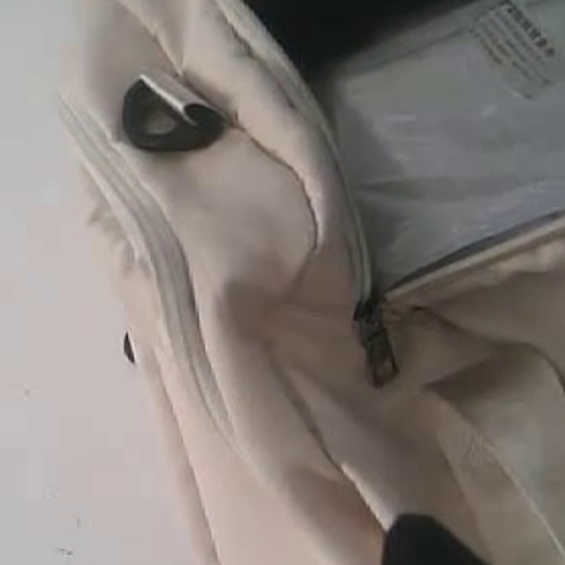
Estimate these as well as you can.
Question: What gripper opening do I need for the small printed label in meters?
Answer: Approximately 0.03 m.

